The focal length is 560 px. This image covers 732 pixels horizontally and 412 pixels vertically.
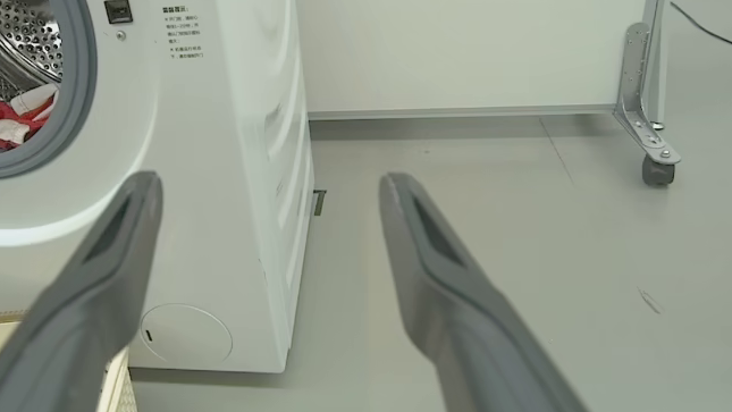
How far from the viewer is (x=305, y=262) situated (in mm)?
841

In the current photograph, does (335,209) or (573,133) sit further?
(573,133)

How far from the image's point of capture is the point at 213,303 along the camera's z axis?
57.9cm

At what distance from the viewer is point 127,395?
0.506 meters

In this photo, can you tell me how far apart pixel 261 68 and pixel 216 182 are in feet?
0.417

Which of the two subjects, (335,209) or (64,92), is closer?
(64,92)

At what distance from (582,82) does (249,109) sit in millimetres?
752

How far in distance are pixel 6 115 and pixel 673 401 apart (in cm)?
76.7

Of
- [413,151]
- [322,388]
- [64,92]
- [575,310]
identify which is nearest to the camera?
[64,92]

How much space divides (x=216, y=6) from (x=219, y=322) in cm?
34.1

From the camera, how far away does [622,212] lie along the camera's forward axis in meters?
0.939

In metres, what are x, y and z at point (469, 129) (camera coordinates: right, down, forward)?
(0.201, -0.155, 1.178)

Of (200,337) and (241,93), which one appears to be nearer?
(241,93)

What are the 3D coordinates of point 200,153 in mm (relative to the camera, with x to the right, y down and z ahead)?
(-142, -44, 469)

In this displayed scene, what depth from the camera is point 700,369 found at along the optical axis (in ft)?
2.315

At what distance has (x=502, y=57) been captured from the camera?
1.024 meters

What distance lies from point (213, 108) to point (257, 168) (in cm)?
8.4

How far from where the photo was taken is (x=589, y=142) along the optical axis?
43.93 inches

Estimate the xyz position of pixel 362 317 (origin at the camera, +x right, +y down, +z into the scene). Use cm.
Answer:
(-0.8, 14.0, 75.4)

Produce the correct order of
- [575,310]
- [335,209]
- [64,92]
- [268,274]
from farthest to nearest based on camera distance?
[335,209]
[575,310]
[268,274]
[64,92]

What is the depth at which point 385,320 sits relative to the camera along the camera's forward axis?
2.447 ft

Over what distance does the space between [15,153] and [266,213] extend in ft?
0.825

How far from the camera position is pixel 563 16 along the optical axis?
97.4 cm
